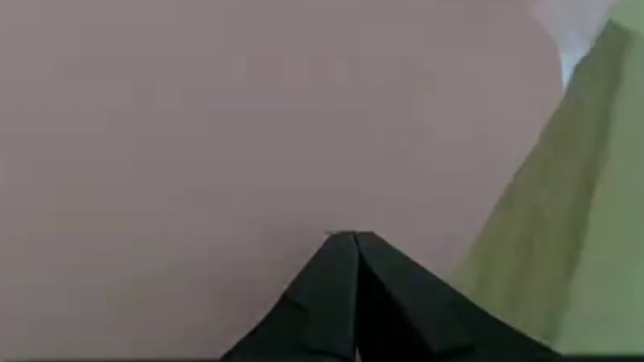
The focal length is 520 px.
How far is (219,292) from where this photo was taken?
0.384 ft

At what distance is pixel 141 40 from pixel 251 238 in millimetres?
60

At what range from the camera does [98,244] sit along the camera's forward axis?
116 millimetres

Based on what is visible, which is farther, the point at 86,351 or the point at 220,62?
the point at 220,62

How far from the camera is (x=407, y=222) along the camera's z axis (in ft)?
0.423

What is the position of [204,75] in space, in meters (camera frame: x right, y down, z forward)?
(-0.031, -0.027, 0.134)

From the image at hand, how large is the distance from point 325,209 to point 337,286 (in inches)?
1.91

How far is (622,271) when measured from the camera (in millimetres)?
136

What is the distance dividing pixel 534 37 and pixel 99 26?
12.6cm

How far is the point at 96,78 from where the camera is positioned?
0.129 meters

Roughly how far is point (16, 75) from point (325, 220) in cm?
8.4

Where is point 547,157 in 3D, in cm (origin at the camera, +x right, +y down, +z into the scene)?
(6.3, -0.7, 14.4)

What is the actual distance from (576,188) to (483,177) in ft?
0.090

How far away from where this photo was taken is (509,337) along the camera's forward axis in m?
0.065

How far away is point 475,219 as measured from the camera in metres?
0.133

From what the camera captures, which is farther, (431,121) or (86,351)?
(431,121)

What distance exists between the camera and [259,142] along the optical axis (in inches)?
5.10

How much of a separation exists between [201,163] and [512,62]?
0.311ft

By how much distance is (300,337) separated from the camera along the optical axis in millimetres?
64

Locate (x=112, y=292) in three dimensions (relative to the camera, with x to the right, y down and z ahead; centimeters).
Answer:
(-4.6, 2.5, 11.4)
